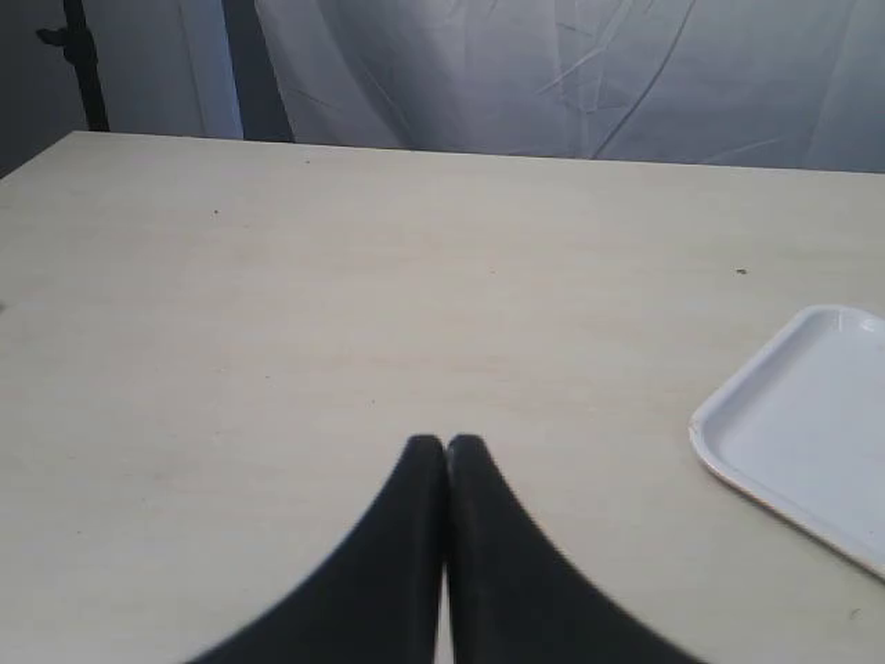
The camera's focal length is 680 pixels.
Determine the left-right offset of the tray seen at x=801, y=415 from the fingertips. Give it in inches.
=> Right: 7.6 in.
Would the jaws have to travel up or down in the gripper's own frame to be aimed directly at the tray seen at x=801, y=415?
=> Down.
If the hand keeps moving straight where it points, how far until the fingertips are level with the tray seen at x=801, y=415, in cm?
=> 22.4 cm.
